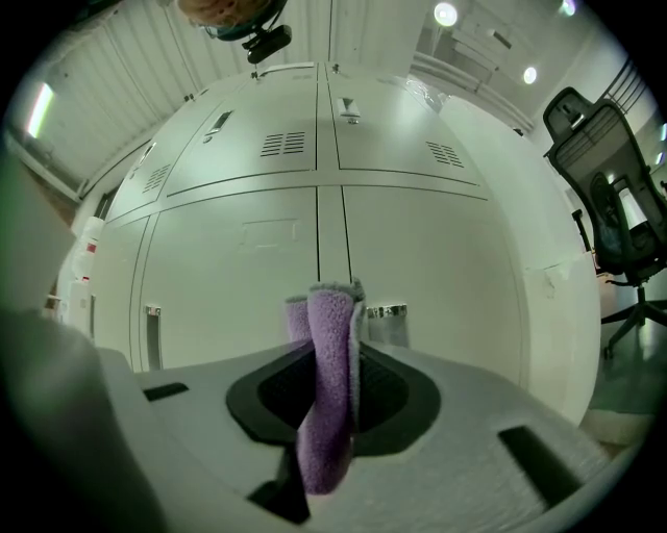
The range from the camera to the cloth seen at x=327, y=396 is 8.5 centimetres.
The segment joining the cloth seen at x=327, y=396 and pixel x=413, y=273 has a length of 13.7 centimetres.
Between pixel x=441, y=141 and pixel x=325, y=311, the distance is 39.1 centimetres.
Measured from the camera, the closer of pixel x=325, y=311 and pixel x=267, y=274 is pixel x=325, y=311.
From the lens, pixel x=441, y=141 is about 23.9 centimetres away.
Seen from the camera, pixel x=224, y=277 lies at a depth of 14.7 centimetres.
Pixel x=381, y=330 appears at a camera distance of 14.0 centimetres.
